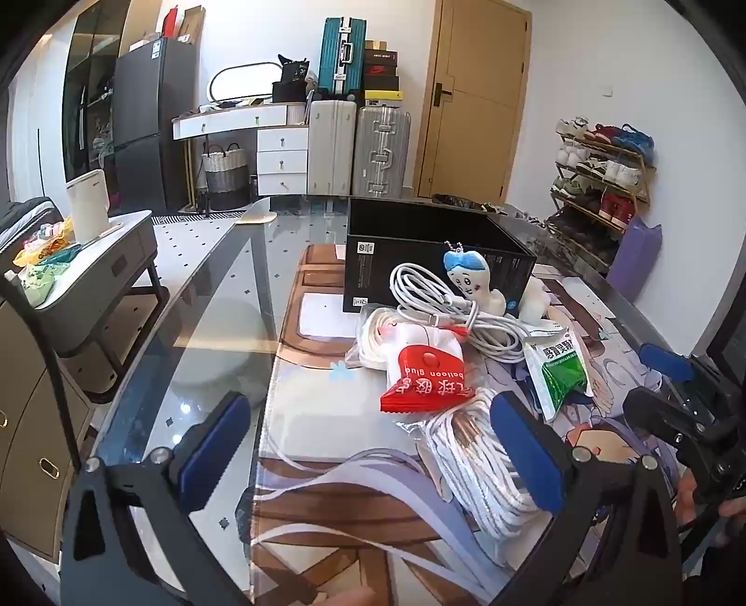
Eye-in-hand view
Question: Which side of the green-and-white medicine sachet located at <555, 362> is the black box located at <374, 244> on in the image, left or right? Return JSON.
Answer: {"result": "left"}

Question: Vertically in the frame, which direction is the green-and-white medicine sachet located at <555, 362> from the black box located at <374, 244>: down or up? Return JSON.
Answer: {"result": "down"}

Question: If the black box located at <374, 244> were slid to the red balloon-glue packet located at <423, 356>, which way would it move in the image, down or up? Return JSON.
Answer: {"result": "down"}

